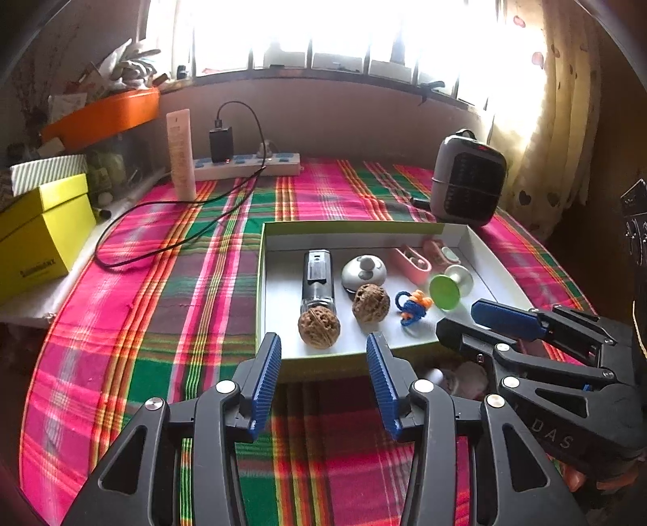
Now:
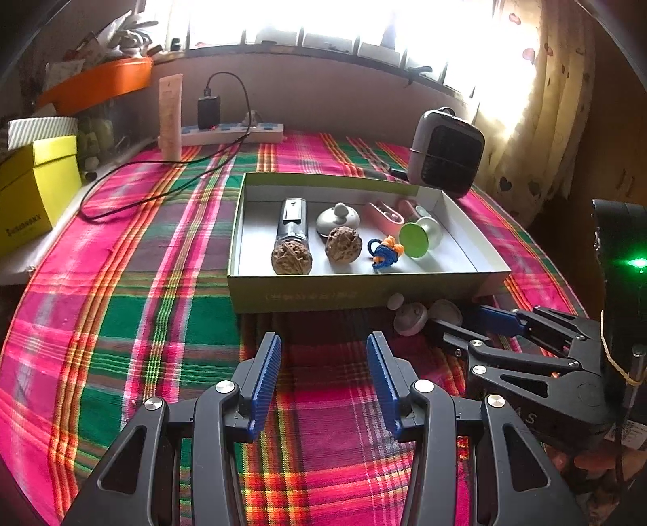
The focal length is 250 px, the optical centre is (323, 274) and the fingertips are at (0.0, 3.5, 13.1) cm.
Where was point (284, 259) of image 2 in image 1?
[311, 328]
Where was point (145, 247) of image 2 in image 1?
[166, 305]
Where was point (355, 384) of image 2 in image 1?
[383, 448]
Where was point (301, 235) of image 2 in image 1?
[327, 298]
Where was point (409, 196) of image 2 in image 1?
[434, 235]
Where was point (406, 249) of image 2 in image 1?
[435, 301]
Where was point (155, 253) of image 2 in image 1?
[176, 312]
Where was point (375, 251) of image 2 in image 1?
[404, 306]
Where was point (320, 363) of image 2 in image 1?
[348, 431]
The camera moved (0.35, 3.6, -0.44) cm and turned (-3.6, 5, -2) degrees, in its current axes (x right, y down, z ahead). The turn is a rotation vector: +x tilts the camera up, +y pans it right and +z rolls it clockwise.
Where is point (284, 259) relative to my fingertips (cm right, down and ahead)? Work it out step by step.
In image 1: (311, 328)
Lens distortion: small
With the camera's turn undone = (311, 328) rotated by (3.6, -5, 2) degrees = (288, 311)
Shift in y = 311 − 259 = 52 px
Pixels from centre = 311 − 274 = 37 px
Depth = (focal length × move down − pixels from centre × move ahead) ÷ shift = (250 × 3.6 − 37 × (-0.44)) ÷ 52 = (900 − (-16.28)) ÷ 52 = 916.28 ÷ 52 = 17.6 cm
Right of the camera = (x − centre x) × depth ÷ focal length = (284 − 323) × 17.6 ÷ 250 = -2.7 cm
Down from the camera = (y − centre y) × depth ÷ focal length = (259 − 274) × 17.6 ÷ 250 = -1.1 cm
Offset = (right, down, depth) − fingertips = (-2.7, -1.1, 17.6) − (0.0, 3.5, 13.1) = (-2.7, -4.6, 4.5) cm
Between the fingers? no
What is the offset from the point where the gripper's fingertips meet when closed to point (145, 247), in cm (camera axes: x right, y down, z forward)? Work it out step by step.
In image 1: (166, 305)
Lens distortion: too large to triangulate
Estimated depth ≈ 18.5 cm
Right of the camera ≈ -16.2 cm
Down from the camera ≈ -2.5 cm
Offset = (right, down, depth) − fingertips = (-16.2, -2.5, 18.5) − (0.0, 3.5, 13.1) = (-16.2, -6.0, 5.4) cm
Between the fingers? no
